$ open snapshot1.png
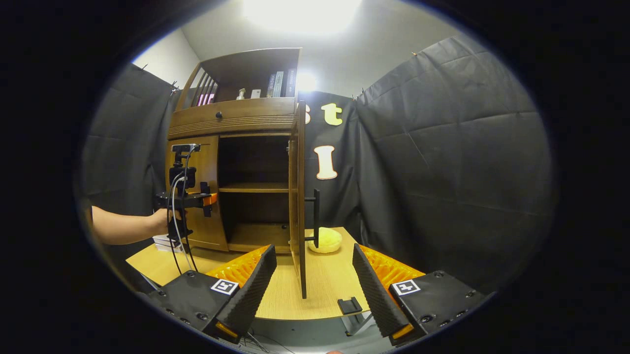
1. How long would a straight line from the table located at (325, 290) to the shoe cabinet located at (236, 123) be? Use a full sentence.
The segment joining the table located at (325, 290) and the shoe cabinet located at (236, 123) has a length of 76.0 cm.
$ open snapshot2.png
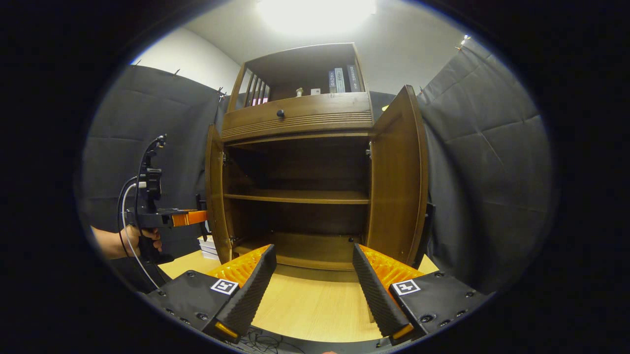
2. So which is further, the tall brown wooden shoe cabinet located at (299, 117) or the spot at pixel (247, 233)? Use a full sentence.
Between the spot at pixel (247, 233) and the tall brown wooden shoe cabinet located at (299, 117), the one that lies farther from the camera is the spot at pixel (247, 233).
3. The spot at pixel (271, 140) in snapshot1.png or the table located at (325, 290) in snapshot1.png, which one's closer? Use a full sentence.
Of the table located at (325, 290) in snapshot1.png and the spot at pixel (271, 140) in snapshot1.png, the lower depth value goes to the table located at (325, 290) in snapshot1.png.
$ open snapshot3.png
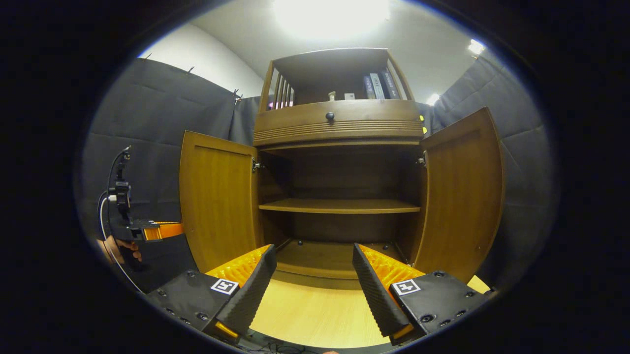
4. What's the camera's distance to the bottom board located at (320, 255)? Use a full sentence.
Seen from the camera, the bottom board located at (320, 255) lies at a depth of 66.2 cm.
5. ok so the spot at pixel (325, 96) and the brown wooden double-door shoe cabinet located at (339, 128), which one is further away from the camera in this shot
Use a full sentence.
Of the spot at pixel (325, 96) and the brown wooden double-door shoe cabinet located at (339, 128), the camera is farther from the spot at pixel (325, 96).
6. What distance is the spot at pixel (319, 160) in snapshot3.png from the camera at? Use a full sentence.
The photo places the spot at pixel (319, 160) in snapshot3.png at a depth of 83.4 cm.
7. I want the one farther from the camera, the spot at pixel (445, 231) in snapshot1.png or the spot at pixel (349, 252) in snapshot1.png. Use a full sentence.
When the spot at pixel (445, 231) in snapshot1.png and the spot at pixel (349, 252) in snapshot1.png are compared by camera distance, the farther is the spot at pixel (349, 252) in snapshot1.png.
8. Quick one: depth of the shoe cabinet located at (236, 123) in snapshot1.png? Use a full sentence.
The distance between the camera and the shoe cabinet located at (236, 123) in snapshot1.png comes out to 49.4 cm.
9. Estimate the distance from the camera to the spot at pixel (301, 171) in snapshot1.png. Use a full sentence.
Measured from the camera, the spot at pixel (301, 171) in snapshot1.png is 26.3 cm away.
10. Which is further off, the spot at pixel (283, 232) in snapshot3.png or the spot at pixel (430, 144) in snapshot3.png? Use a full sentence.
Looking at the spot at pixel (283, 232) in snapshot3.png and the spot at pixel (430, 144) in snapshot3.png, the one further back is the spot at pixel (283, 232) in snapshot3.png.
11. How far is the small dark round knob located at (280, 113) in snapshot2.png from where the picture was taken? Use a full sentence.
The small dark round knob located at (280, 113) in snapshot2.png is at a depth of 47.7 cm.
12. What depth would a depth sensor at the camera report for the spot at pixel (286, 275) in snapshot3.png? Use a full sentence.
Along the camera's viewing axis, the spot at pixel (286, 275) in snapshot3.png is 57.0 cm out.
